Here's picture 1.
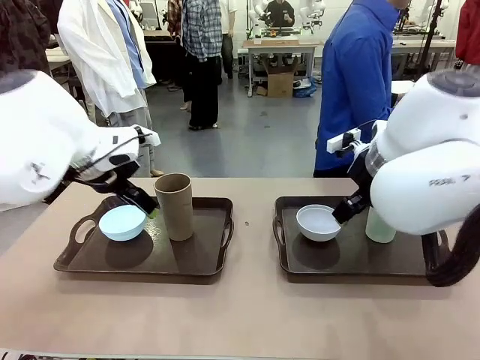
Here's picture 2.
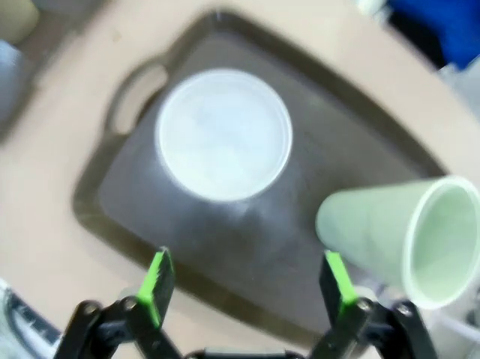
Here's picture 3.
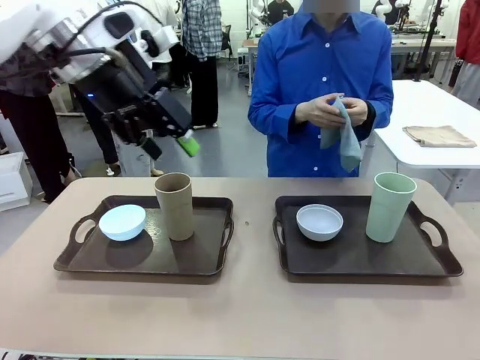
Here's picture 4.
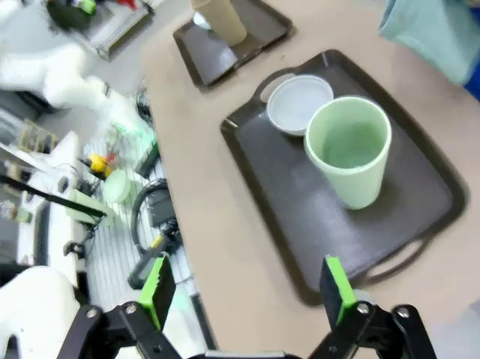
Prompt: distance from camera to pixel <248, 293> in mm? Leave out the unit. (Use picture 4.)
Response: 411

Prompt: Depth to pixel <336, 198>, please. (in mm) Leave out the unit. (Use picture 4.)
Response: 396

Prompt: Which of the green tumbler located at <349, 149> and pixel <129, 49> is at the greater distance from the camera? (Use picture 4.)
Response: pixel <129, 49>

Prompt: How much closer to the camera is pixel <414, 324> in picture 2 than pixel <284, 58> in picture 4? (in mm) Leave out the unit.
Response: 483

